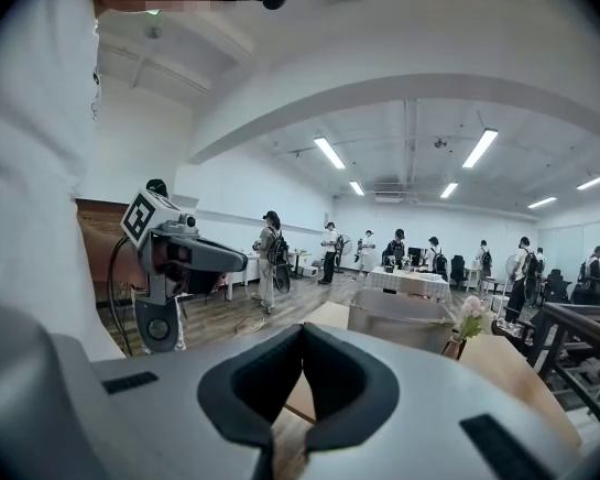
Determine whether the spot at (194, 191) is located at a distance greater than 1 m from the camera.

yes

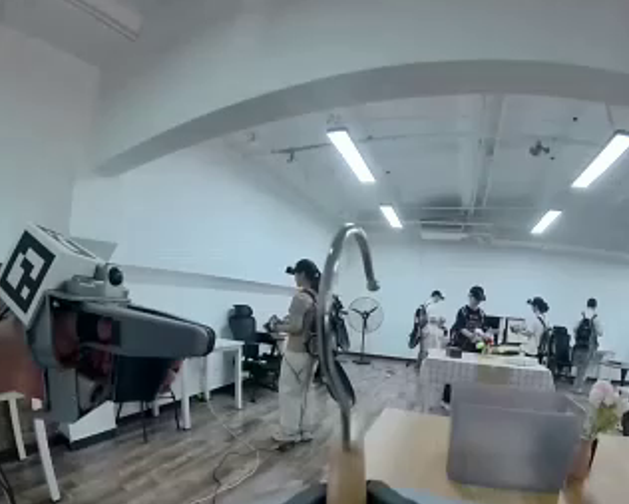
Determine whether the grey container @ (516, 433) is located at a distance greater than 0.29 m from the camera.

yes

